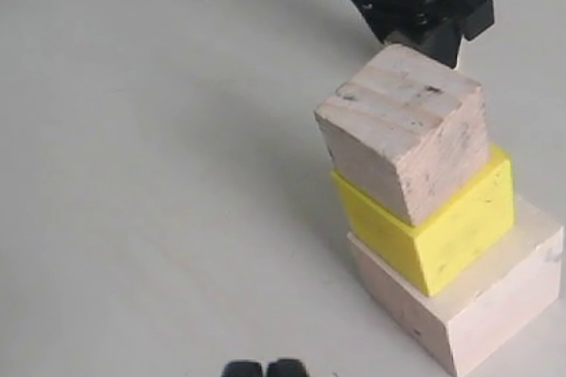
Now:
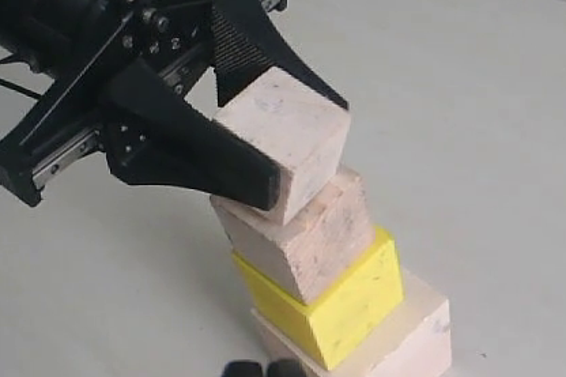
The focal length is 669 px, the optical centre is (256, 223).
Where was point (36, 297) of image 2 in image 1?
[128, 218]
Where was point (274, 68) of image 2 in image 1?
moved
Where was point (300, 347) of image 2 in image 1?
[399, 272]
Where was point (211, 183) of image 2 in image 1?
moved
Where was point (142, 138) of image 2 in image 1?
moved
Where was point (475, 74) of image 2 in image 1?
out of view
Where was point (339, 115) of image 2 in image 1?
moved
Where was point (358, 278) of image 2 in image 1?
[469, 200]
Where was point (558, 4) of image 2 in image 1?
out of view
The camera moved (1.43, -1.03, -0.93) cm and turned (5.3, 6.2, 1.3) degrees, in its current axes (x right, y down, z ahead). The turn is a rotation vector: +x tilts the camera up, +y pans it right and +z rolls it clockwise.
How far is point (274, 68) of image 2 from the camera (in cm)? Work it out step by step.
Same point in image 1: it moved, so can't triangulate
Estimated depth ≈ 26.7 cm
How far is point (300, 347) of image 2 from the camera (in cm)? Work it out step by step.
Same point in image 1: (399, 272)
Lens distortion: small
Corrected for the turn = (399, 272) rotated by (-5.3, -6.2, -1.3) degrees = (328, 331)
Parallax in x = 328 − 300 = 28 px
Pixels from centre = 328 − 256 = 72 px
Depth = (focal length × move right − pixels from centre × move ahead) / parallax = (669 × 1.43 − 72 × (-0.93)) / 28 = (956.67 − (-66.96)) / 28 = 1023.63 / 28 = 36.6 cm
